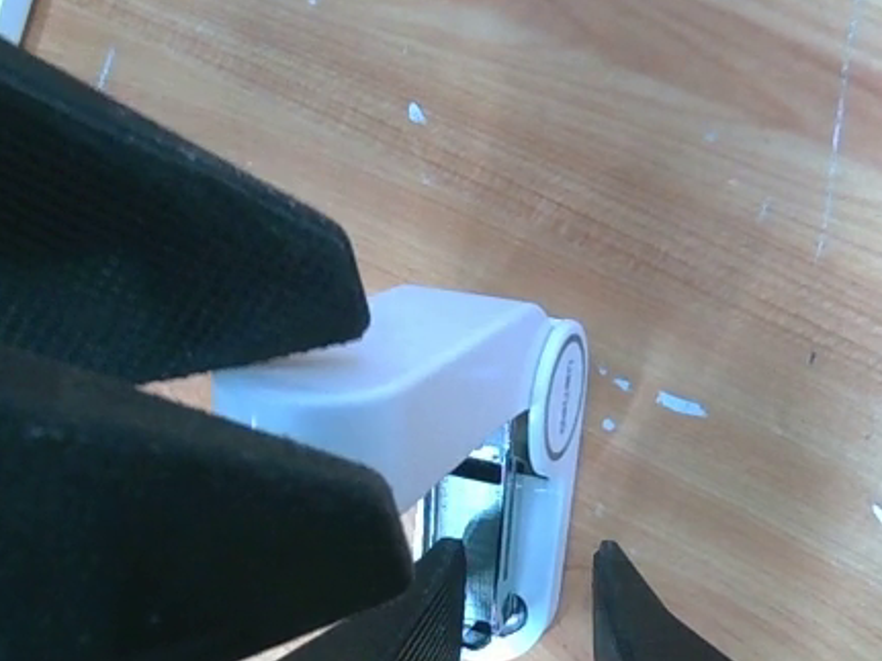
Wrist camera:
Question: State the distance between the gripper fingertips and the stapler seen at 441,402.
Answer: The fingertips are 55 millimeters from the stapler seen at 441,402.

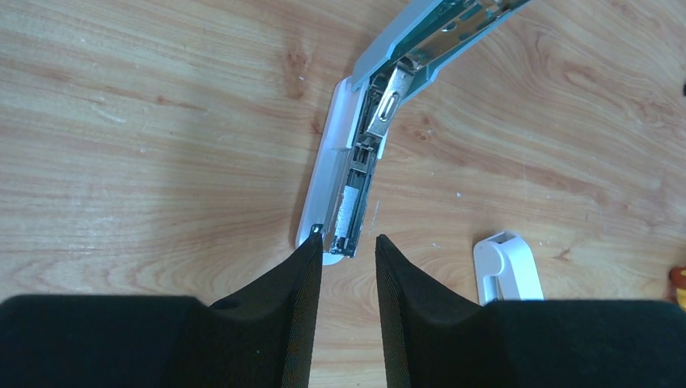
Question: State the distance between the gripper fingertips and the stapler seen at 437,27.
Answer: The fingertips are 94 millimeters from the stapler seen at 437,27.

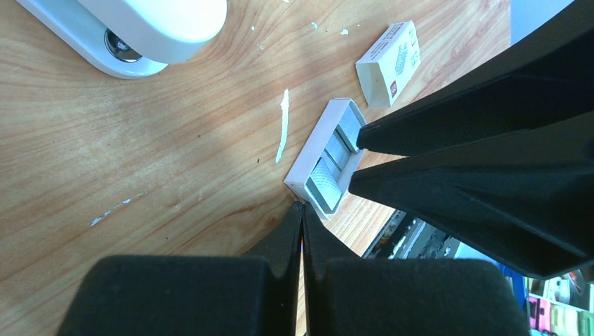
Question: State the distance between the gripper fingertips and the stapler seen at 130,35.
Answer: The fingertips are 104 millimeters from the stapler seen at 130,35.

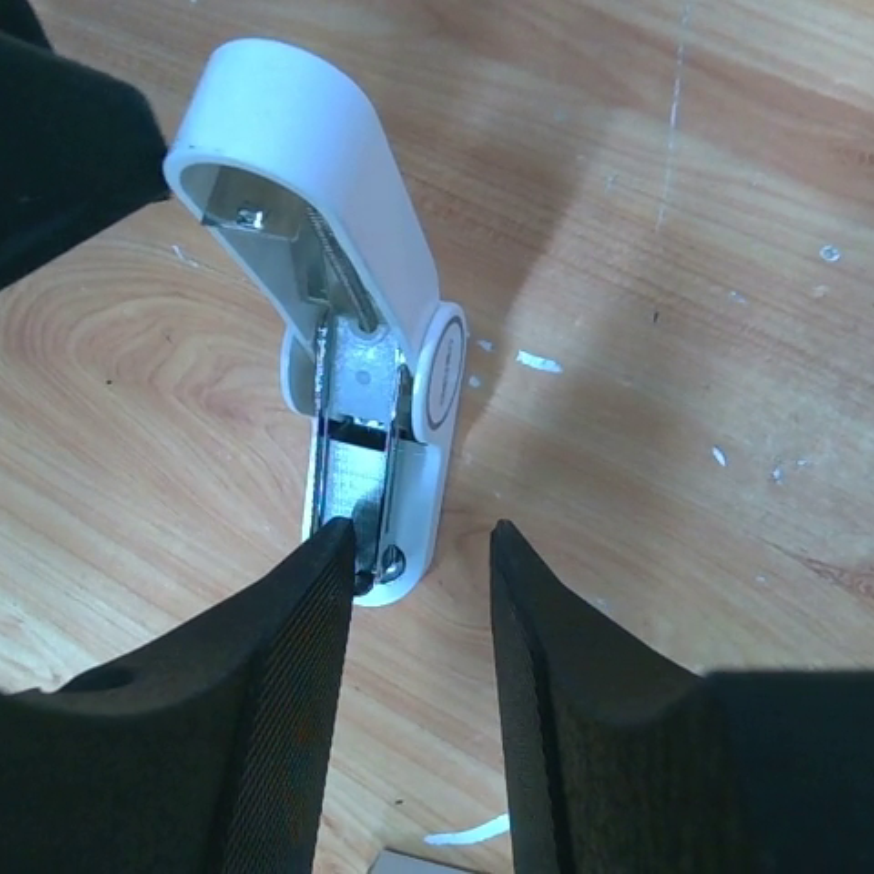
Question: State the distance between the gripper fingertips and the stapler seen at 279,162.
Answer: The fingertips are 82 millimeters from the stapler seen at 279,162.

